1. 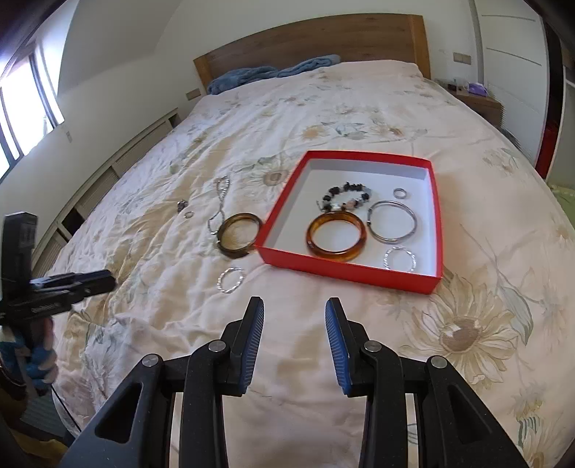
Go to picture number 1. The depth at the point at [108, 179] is 1318 mm.
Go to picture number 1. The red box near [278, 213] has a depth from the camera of 303 mm.
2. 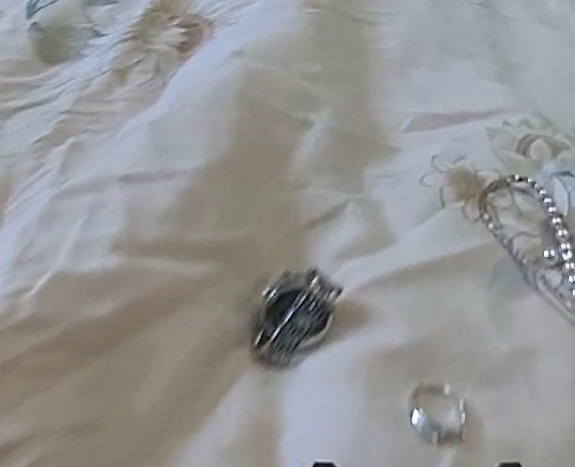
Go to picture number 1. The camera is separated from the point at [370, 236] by 268 mm.
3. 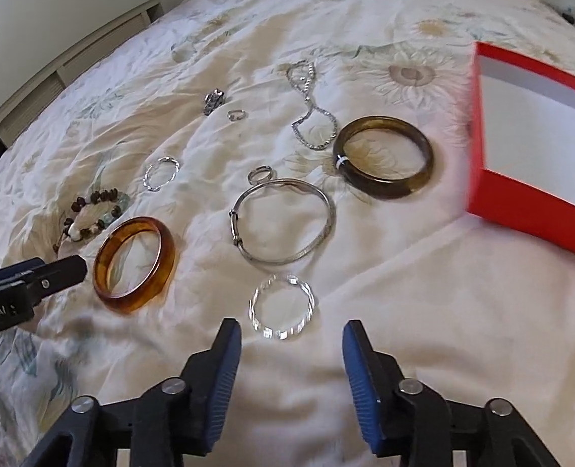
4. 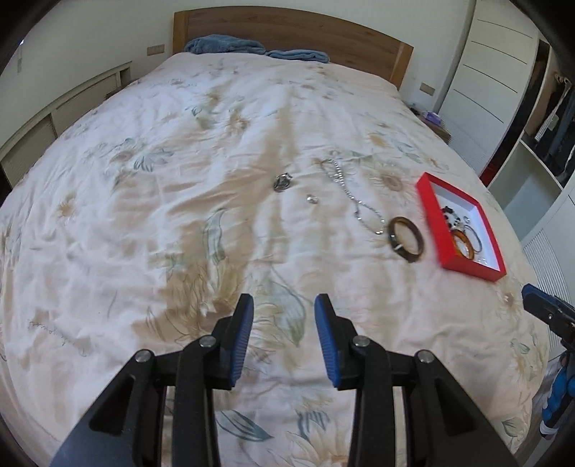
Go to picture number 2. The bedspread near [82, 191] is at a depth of 174 mm.
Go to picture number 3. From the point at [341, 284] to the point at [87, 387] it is 174 mm.
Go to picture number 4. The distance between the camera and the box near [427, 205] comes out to 348 mm.
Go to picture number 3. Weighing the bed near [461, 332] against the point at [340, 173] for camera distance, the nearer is the bed near [461, 332].
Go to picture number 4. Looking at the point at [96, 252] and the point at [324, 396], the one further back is the point at [96, 252].
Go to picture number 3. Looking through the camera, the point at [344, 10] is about 482 mm away.
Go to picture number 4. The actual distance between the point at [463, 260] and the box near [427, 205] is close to 132 mm.
